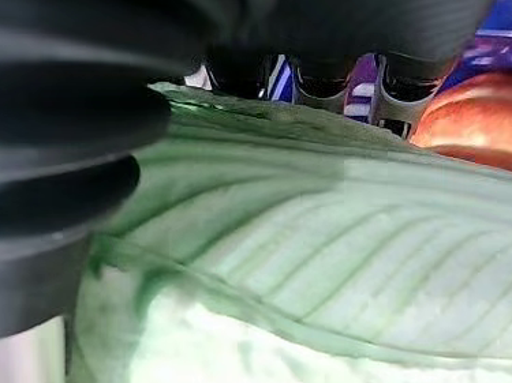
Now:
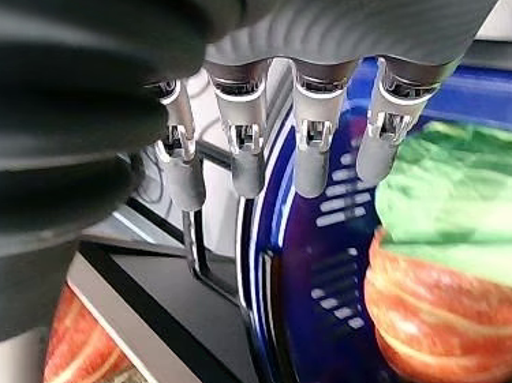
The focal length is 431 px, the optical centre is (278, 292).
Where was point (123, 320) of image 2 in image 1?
hidden
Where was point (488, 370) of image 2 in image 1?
hidden
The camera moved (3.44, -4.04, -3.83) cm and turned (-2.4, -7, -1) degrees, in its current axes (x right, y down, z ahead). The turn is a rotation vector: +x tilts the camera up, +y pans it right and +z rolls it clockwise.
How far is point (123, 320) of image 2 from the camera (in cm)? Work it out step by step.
In image 1: hidden, so can't triangulate
Estimated depth ≈ 44.7 cm
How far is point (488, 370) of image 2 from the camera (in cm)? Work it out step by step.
In image 1: hidden, so can't triangulate
Estimated depth ≈ 32.4 cm
